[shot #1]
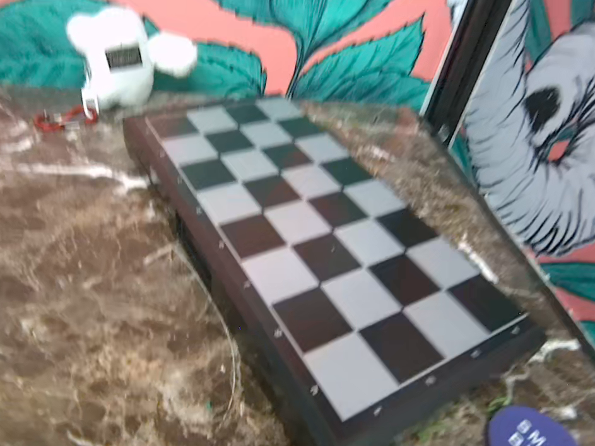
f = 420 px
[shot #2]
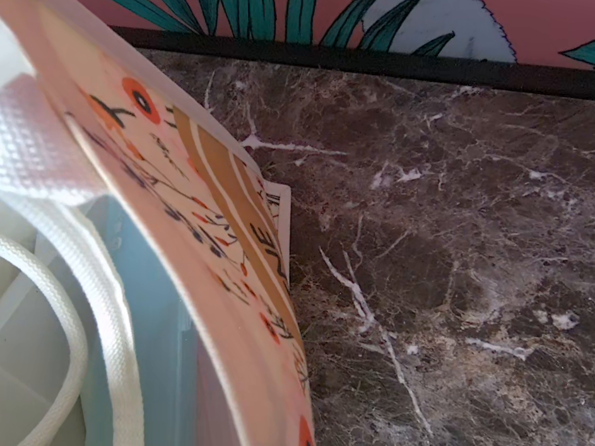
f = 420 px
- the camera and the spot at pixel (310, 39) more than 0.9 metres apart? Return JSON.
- {"answer": false}
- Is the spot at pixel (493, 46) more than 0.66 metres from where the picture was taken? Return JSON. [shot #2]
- {"answer": false}
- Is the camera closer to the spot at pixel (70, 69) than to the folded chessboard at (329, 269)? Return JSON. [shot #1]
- {"answer": false}
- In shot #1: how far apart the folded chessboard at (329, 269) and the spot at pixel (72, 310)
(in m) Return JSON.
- {"answer_m": 0.145}
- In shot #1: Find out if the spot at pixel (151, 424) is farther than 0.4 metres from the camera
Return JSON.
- {"answer": false}
